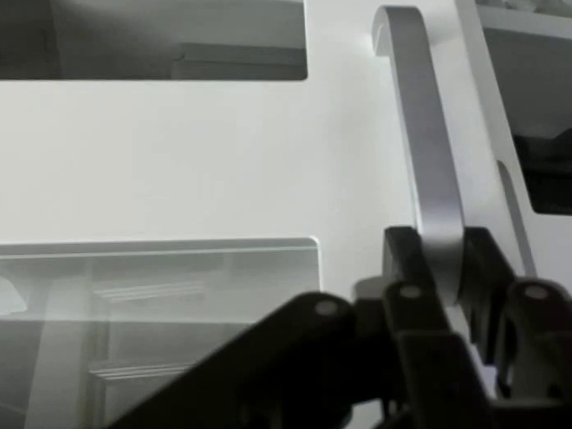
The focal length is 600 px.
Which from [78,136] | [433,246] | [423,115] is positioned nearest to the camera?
[433,246]

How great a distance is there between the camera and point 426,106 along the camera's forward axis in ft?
0.607

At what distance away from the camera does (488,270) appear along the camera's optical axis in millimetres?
140

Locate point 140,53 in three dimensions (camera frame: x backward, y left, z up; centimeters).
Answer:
(-50.1, 11.8, 13.2)

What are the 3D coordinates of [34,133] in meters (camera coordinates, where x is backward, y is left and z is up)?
(-0.208, 0.084, 0.027)

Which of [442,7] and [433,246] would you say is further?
[442,7]

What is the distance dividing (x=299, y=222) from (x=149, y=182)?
0.051m

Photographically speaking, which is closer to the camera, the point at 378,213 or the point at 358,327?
the point at 358,327

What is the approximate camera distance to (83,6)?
461 millimetres

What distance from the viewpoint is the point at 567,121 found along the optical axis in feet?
1.898

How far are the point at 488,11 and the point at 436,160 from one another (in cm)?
38.0

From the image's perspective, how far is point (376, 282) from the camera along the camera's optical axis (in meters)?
0.150

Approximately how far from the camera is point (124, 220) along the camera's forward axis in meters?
0.191

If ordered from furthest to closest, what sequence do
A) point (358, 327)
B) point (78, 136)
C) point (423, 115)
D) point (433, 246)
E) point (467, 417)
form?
point (78, 136) > point (423, 115) > point (433, 246) > point (358, 327) > point (467, 417)

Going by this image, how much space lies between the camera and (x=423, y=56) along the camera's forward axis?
0.197 m

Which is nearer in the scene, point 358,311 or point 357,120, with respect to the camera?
point 358,311

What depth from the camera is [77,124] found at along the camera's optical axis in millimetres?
211

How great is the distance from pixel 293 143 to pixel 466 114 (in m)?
0.064

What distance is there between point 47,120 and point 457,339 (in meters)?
0.164

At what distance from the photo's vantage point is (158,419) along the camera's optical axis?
0.300ft

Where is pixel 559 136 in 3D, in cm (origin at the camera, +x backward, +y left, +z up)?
(-59.3, -27.9, 8.0)

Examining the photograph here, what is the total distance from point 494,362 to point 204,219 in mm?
98

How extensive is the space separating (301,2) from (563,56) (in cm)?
23.7
